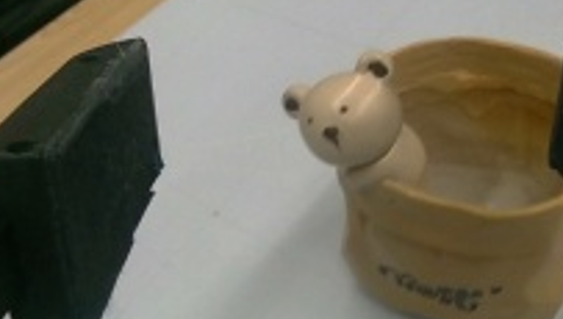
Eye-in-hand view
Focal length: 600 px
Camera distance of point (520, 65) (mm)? 182 mm
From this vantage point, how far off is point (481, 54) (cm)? 18.7 cm
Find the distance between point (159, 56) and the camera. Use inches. 14.0 in
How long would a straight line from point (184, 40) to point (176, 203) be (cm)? 12.2 cm
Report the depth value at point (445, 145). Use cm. 20.6 cm
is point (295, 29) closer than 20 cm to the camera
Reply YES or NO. NO
